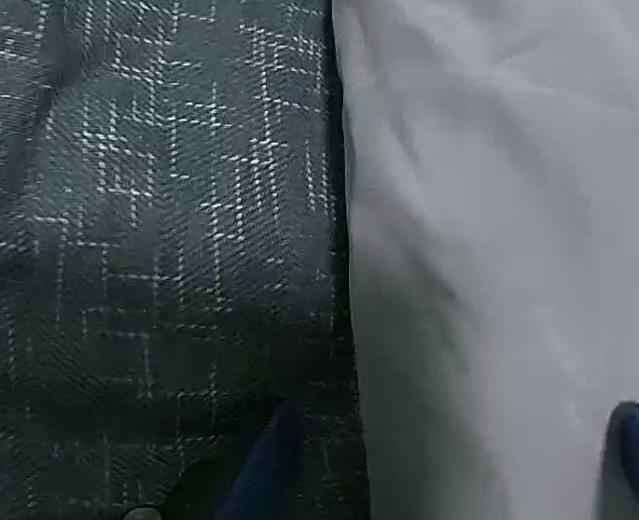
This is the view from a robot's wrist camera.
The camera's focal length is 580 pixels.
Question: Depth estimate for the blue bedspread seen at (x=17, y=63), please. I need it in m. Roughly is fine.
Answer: approximately 0.10 m

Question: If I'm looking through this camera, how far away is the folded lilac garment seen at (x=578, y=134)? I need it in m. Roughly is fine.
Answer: approximately 0.11 m

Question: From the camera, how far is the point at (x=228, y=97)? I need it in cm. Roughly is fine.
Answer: approximately 12 cm

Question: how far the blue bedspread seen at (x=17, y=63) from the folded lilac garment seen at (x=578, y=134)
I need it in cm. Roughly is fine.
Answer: approximately 12 cm

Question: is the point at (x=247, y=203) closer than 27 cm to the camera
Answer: yes

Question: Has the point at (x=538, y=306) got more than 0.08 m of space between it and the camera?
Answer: yes

